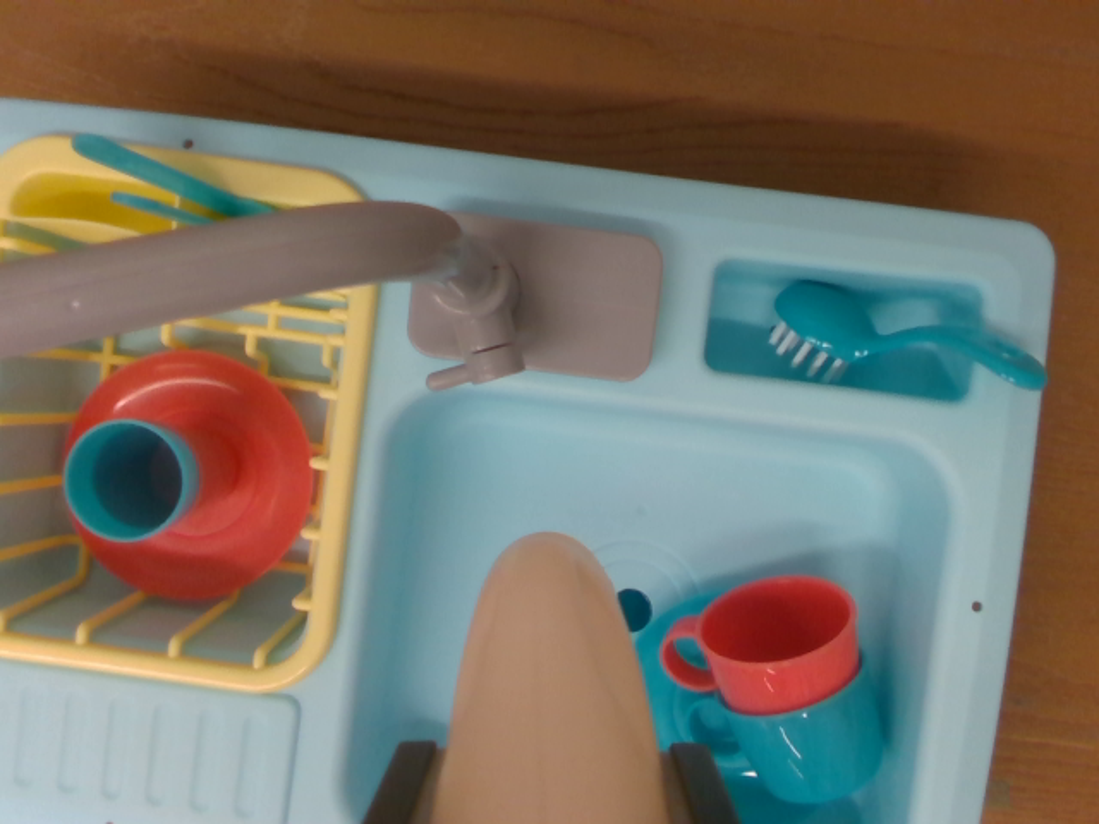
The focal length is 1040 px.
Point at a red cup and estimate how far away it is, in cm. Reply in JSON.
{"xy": [782, 639], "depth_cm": 40.8}
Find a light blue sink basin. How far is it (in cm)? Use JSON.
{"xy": [516, 481], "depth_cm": 43.2}
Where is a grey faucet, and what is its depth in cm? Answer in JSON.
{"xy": [467, 306], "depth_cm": 31.0}
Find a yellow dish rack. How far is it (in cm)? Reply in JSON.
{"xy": [327, 567], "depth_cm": 36.9}
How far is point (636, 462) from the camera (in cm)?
43.0
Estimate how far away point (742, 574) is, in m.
0.429
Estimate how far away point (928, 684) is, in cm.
37.8
